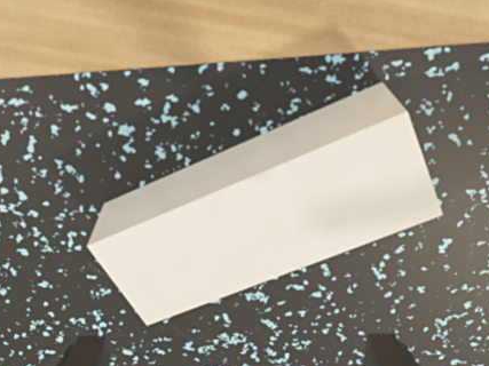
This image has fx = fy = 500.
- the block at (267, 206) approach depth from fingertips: 1.3 inches.
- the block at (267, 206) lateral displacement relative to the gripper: Right: 0.3 inches.
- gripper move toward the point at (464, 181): Right: 2.5 inches, up: 0.4 inches, forward: 2.1 inches.
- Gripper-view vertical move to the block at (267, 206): Up.
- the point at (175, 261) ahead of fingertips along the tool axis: 1.3 inches.
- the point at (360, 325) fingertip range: 3.3 inches.
